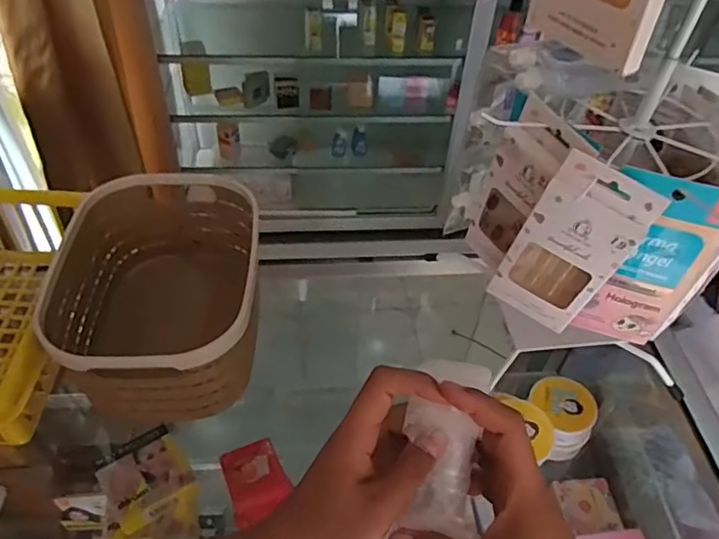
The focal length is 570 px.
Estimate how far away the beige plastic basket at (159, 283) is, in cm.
51.2
